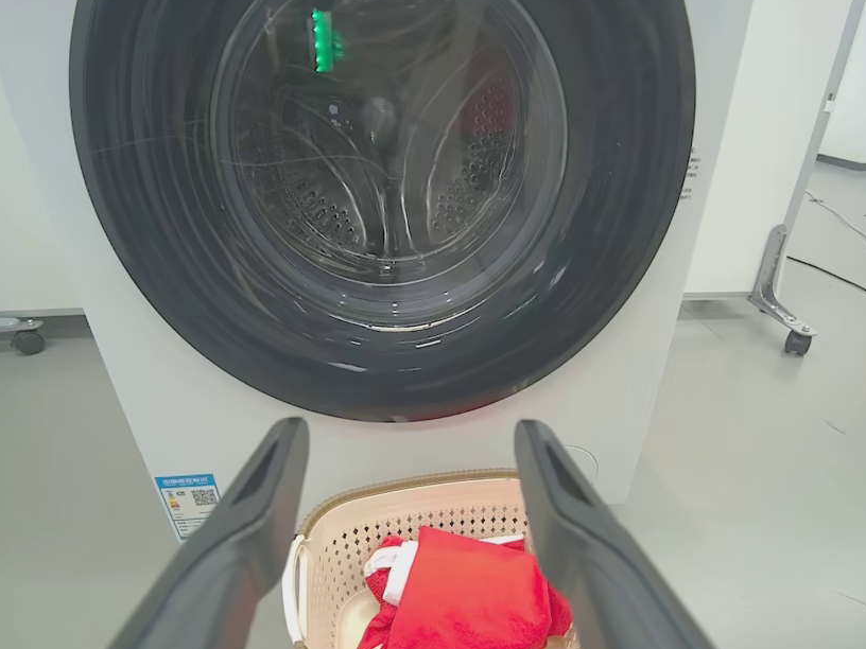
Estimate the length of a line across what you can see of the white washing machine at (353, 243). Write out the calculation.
True size ≈ 55.3 cm
Opposite edges: (62, 243), (693, 243)
Size in pixels = 693 − 62 = 631 px
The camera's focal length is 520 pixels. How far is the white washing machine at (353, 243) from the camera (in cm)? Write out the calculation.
Distance from the camera = focal length × true size / size in pixels = 520 × 55.3 / 631 = 45.6 cm
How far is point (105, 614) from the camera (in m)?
0.560
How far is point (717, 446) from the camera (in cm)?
80.1
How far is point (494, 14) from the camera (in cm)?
38.6
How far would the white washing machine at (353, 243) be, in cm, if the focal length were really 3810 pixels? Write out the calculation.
Distance from the camera = focal length × true size / size in pixels = 3810 × 55.3 / 631 = 333.9 cm
